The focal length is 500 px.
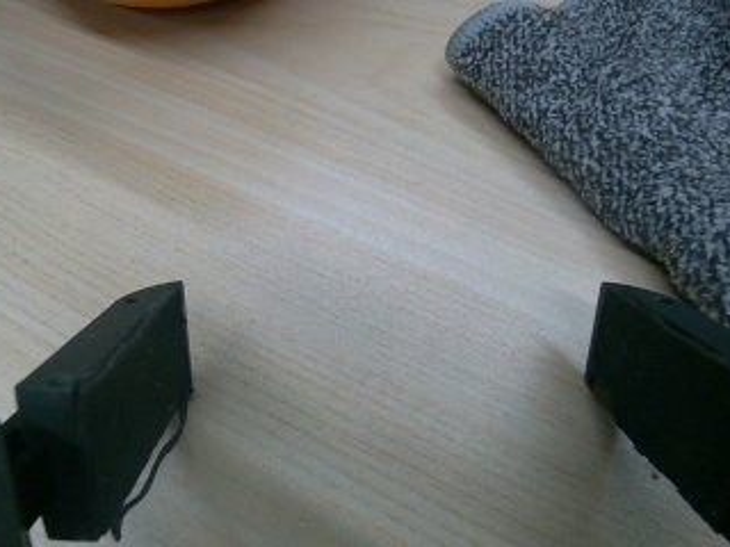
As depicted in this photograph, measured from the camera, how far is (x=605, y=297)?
0.272 feet

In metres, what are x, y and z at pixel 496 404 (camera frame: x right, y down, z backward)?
(0.027, 0.027, -0.102)

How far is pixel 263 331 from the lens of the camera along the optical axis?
108mm

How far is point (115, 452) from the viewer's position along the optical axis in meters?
0.064

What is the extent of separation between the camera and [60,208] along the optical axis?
12.2 centimetres

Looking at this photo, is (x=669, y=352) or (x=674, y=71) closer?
(x=669, y=352)

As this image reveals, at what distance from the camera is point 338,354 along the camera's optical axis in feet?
0.348

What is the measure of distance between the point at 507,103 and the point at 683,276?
2.48 inches

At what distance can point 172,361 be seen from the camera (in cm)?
8.0

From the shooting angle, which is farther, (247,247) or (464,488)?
(247,247)

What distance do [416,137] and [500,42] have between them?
34 millimetres

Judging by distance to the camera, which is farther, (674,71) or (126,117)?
(126,117)

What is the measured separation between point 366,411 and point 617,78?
3.71 inches

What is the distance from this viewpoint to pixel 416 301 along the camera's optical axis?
0.370 ft

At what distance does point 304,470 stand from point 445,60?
12.4 centimetres

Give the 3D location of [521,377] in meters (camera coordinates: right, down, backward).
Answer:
(0.033, 0.022, -0.105)

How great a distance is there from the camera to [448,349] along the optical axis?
0.107 metres

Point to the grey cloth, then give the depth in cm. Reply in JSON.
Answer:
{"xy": [683, 137], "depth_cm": 10.7}
